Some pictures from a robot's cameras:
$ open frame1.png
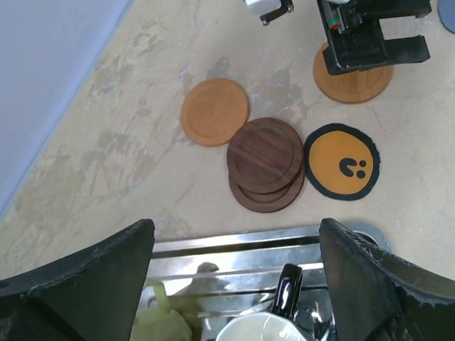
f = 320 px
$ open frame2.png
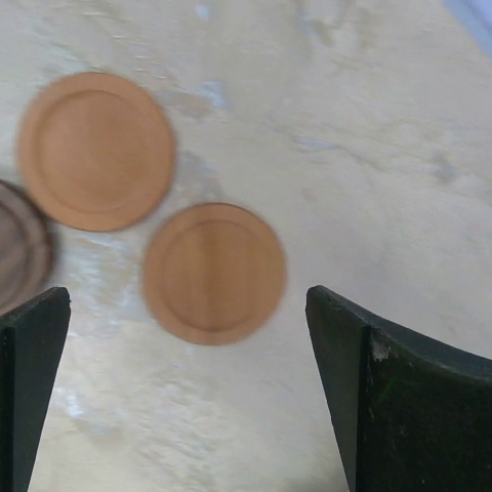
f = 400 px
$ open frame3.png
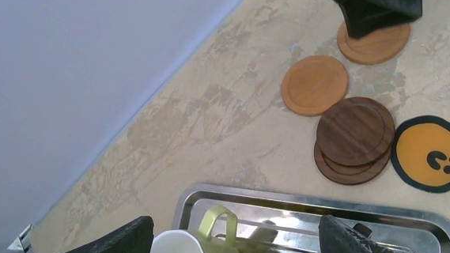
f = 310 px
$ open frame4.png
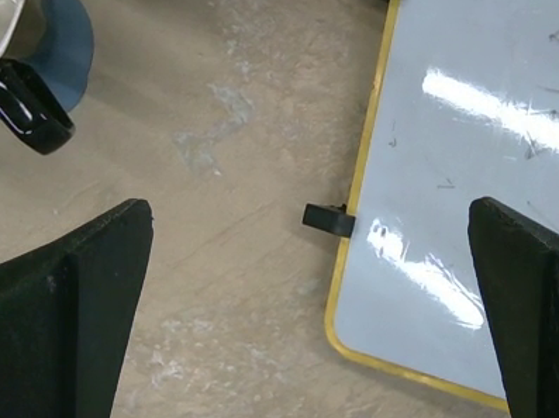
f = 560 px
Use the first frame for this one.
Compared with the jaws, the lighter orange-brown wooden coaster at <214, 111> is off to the left.
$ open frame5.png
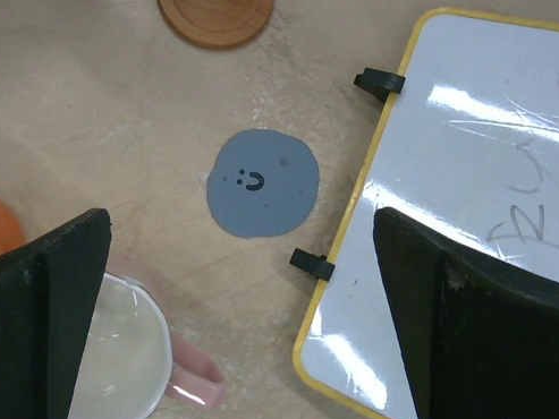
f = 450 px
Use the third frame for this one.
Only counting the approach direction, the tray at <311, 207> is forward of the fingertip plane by 14 cm.
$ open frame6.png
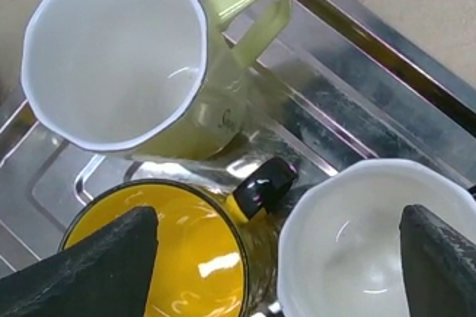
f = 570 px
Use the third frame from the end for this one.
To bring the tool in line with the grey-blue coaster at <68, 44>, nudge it left.
